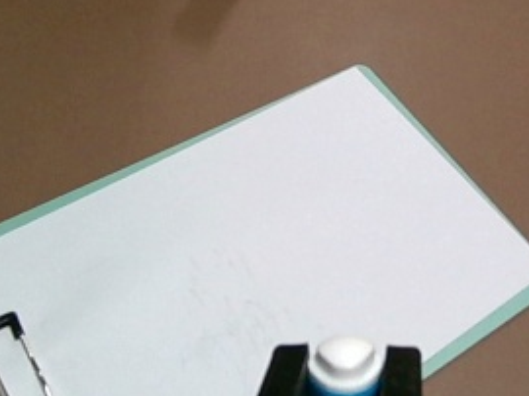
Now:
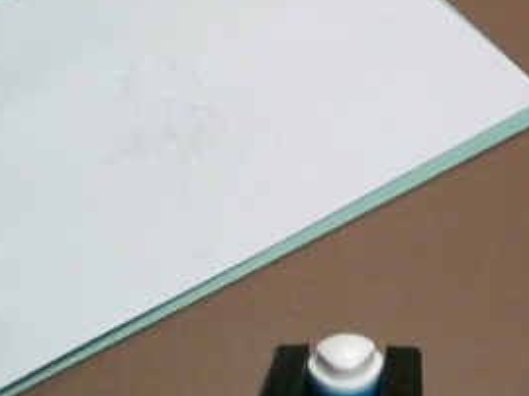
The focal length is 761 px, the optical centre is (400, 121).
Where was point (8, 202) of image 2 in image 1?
out of view
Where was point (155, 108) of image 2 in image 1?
[219, 306]
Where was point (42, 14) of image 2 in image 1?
[118, 212]
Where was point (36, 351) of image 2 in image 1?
out of view
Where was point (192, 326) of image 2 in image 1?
out of view
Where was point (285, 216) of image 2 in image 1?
out of view
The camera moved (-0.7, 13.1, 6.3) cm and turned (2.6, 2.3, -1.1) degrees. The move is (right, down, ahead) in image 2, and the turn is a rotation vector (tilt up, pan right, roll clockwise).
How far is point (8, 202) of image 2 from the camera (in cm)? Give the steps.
Match in image 1: out of view, so can't triangulate
Estimated depth ≈ 31.8 cm
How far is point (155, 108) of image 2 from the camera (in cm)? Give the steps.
Match in image 1: (219, 306)
Lens distortion: small
With the camera's turn undone = (219, 306) rotated by (-2.6, -2.3, 1.1) degrees = (180, 341)
Parallax in y = 341 − 108 = 233 px
Pixels from centre = 341 − 121 = 220 px
Depth = (focal length × move down − pixels from centre × move ahead) ÷ parallax = (761 × 13.1 − 220 × 6.3) ÷ 233 = (9969.1 − 1386) ÷ 233 = 8583.1 ÷ 233 = 36.8 cm
